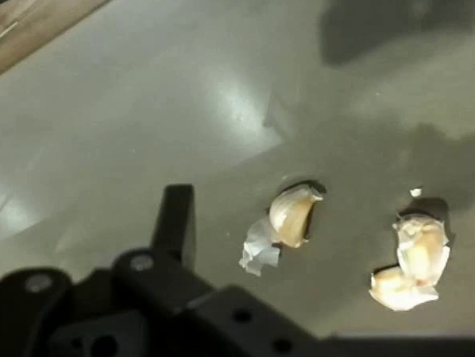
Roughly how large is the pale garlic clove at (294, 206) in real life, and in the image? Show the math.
Real size ≈ 2.8 cm
Opposite edges: (280, 241), (304, 184)
Size in pixels = √((304 - 280)² + (241 - 184)²) = 62 px
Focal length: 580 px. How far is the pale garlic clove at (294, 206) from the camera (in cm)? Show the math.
Distance from the camera = focal length × real size / size in pixels = 580 × 2.8 / 62 = 26.2 cm
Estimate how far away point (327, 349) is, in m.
0.08
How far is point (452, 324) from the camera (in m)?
0.30
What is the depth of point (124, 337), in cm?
11.5
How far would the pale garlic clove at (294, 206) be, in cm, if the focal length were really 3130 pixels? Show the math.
Distance from the camera = focal length × real size / size in pixels = 3130 × 2.8 / 62 = 141.4 cm
